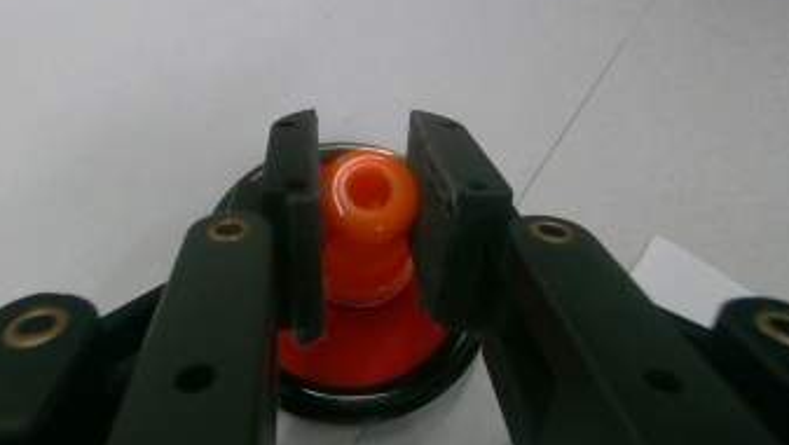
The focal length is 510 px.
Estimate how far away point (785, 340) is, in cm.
5.5
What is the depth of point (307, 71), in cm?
16.0
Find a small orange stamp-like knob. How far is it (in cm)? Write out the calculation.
Position in the image: (371, 186)
Edge pixels: (371, 151), (371, 303)
Apparent size = 303 − 151 = 152 px
True size ≈ 3.1 cm
Depth = focal length × true size / apparent size = 510 × 3.1 / 152 = 10.4 cm
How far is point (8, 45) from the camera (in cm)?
16.2
